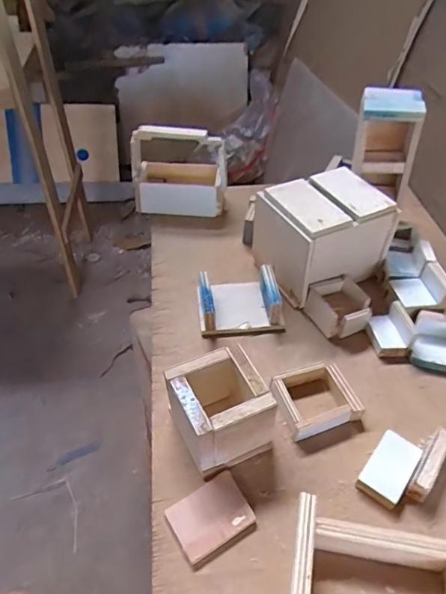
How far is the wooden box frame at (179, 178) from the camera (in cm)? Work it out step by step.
Opposite edges: (131, 171), (227, 171)
Actual size ≈ 17.3 cm
Size in the image = 227 - 131 = 96 px
Focal length ≈ 460 px
Distance = focal length × actual size / size in the image = 460 × 17.3 / 96 = 82.9 cm
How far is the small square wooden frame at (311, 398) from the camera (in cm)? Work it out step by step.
Opposite edges: (281, 414), (352, 389)
Actual size ≈ 9.3 cm
Size in the image = √((352 - 281)² + (414 - 389)²) = 75 px
Distance = focal length × actual size / size in the image = 460 × 9.3 / 75 = 57.0 cm
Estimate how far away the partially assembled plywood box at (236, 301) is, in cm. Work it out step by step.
Opposite edges: (198, 307), (281, 297)
Actual size ≈ 12.4 cm
Size in the image = √((281 - 198)² + (307 - 297)²) = 84 px
Distance = focal length × actual size / size in the image = 460 × 12.4 / 84 = 67.9 cm
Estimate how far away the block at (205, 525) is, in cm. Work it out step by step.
Opposite edges: (177, 542), (245, 497)
Actual size ≈ 8.4 cm
Size in the image = √((245 - 177)² + (542 - 497)²) = 82 px
Distance = focal length × actual size / size in the image = 460 × 8.4 / 82 = 47.1 cm
